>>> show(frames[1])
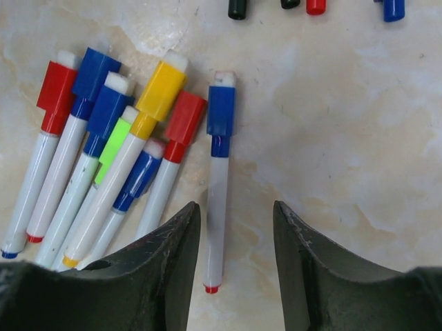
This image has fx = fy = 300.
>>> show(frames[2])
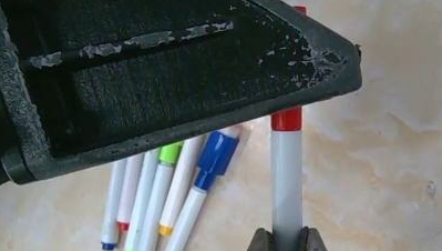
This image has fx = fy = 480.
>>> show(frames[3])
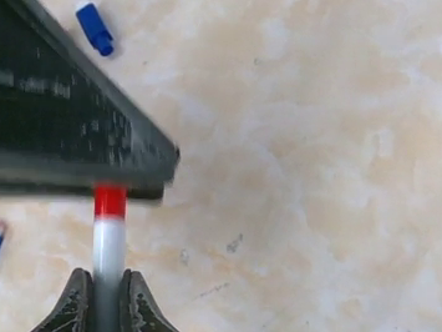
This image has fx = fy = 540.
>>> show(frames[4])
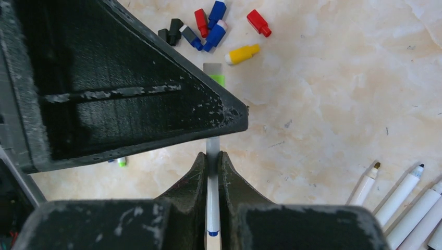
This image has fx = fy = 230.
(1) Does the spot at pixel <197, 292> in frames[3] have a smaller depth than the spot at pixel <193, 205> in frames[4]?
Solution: no
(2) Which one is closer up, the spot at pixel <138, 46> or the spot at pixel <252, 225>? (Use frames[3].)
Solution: the spot at pixel <252, 225>
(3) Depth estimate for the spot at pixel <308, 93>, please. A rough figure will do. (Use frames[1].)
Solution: 0.14 metres
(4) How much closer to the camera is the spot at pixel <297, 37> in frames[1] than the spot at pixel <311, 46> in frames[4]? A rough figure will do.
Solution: 0.10 metres
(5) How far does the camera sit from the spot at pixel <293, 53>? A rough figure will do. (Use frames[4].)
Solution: 0.25 metres
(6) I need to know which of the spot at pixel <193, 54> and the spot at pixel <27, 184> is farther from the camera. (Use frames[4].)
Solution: the spot at pixel <27, 184>
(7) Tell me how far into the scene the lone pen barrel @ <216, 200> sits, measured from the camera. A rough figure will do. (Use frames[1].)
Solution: 0.15 metres
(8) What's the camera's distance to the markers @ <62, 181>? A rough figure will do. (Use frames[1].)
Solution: 0.16 metres
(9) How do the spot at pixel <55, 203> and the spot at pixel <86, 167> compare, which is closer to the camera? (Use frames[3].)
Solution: the spot at pixel <86, 167>
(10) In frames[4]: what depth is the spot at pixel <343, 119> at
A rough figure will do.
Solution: 0.22 metres
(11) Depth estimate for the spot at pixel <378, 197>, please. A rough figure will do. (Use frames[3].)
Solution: 0.26 metres
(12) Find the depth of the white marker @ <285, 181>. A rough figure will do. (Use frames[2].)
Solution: 0.14 metres
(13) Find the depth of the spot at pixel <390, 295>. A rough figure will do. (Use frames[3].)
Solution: 0.24 metres
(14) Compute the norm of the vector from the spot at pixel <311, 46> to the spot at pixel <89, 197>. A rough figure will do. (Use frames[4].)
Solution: 0.35 metres
